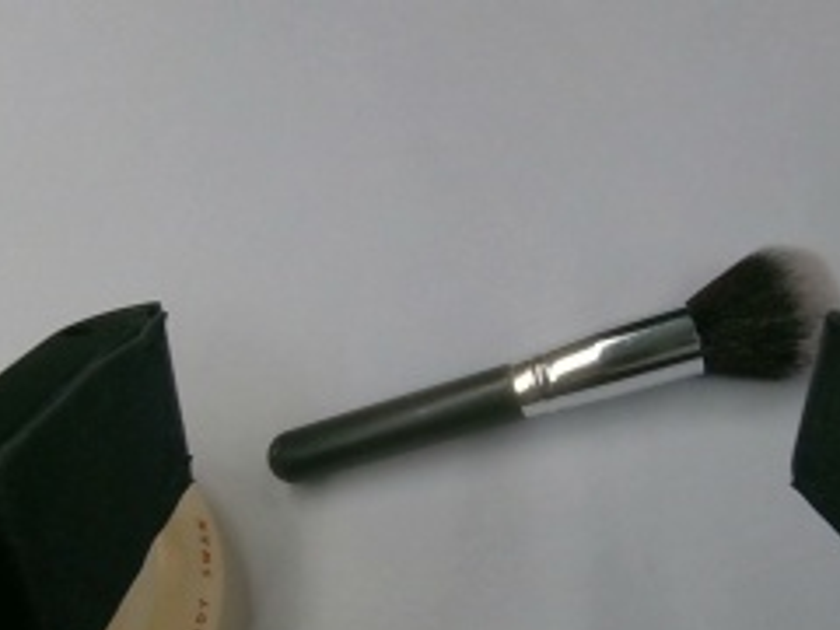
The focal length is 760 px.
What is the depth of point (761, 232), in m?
0.225
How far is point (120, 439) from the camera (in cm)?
8.4
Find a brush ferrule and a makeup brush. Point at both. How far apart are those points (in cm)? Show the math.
Brush ferrule: pixel (642, 355), depth ≈ 20.4 cm
Makeup brush: pixel (743, 330), depth ≈ 19.5 cm
Difference across the image ≈ 2.5 cm
Depth difference = 20.4 - 19.5 = 0.9 cm
Distance = sqrt(difference across the image^2 + depth difference^2) = sqrt(2.5^2 + 0.9^2) = 2.7 cm
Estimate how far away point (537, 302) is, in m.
0.238
